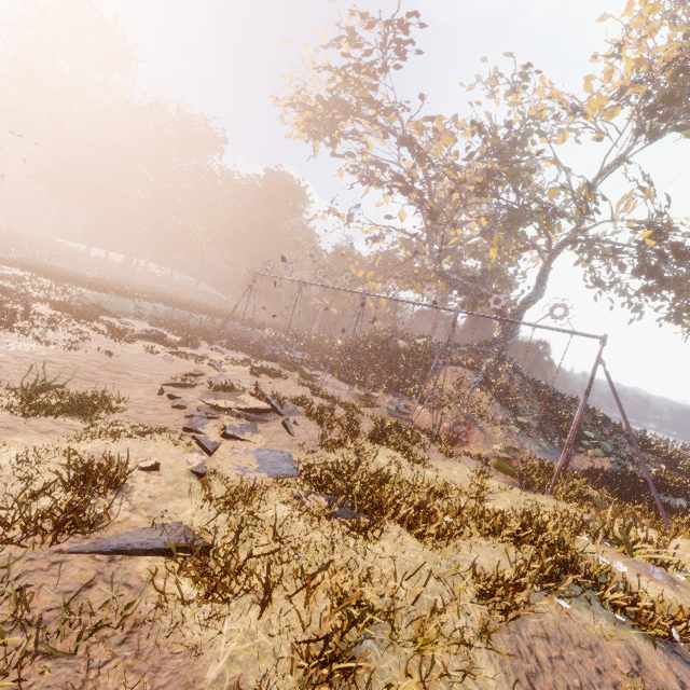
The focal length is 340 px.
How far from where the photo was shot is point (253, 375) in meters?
17.8

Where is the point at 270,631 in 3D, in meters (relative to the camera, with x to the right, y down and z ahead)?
(-0.77, 2.92, 3.52)

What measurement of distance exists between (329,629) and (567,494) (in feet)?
37.6

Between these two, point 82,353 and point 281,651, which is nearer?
point 281,651

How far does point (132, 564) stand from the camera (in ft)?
13.8

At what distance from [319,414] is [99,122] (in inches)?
2878

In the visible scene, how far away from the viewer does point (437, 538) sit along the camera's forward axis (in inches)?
255

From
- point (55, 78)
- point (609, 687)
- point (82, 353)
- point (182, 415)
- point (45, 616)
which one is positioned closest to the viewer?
point (45, 616)

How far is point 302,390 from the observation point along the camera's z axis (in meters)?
17.9

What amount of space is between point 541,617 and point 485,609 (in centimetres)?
113

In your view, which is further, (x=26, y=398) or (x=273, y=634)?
(x=26, y=398)

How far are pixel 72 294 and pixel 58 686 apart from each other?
26.9 metres

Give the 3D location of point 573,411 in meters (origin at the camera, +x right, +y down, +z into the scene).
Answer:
(15.82, 4.60, 23.94)

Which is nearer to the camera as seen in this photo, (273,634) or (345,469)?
(273,634)

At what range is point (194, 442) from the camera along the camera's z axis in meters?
8.48

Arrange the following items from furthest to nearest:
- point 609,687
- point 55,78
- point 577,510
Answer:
point 55,78
point 577,510
point 609,687

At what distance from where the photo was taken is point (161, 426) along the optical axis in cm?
886

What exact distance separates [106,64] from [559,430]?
83748mm

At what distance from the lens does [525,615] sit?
511cm

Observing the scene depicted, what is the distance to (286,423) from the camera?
11562 mm

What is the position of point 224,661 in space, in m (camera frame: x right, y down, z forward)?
(-1.11, 2.91, 3.17)

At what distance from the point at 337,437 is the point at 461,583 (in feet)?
21.5

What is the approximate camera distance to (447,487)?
406 inches
